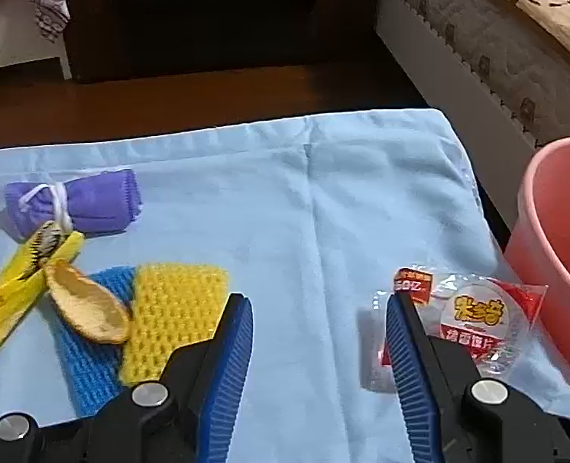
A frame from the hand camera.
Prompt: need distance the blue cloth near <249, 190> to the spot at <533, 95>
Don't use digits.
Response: fifty-nine centimetres

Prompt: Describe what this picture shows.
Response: A gripper reaches over a light blue sheet with a few scattered items on it, including textured cloths, a rolled purple bundle, a banana peel and a plastic wrapper, with part of a pink container at the right edge.

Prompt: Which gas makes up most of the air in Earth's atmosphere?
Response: nitrogen

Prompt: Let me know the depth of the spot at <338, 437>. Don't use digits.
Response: twenty-two centimetres

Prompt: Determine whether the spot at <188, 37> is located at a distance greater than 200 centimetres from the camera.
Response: no

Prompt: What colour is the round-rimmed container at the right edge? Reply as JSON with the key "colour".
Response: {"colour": "pink"}

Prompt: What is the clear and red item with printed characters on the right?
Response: a plastic wrapper

